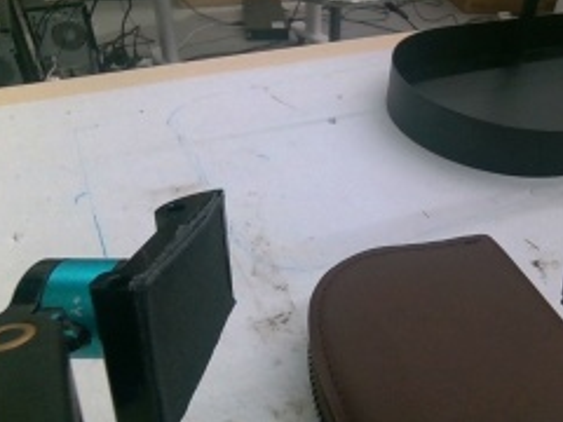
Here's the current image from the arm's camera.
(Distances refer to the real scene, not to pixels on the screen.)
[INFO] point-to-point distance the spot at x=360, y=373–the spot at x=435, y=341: 2.7 cm.
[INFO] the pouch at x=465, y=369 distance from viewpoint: 14.4 cm.
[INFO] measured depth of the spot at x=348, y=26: 228.4 cm.
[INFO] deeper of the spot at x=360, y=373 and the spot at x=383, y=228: The spot at x=383, y=228.
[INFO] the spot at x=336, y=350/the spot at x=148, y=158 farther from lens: The spot at x=148, y=158.
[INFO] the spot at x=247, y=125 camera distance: 31.8 cm.
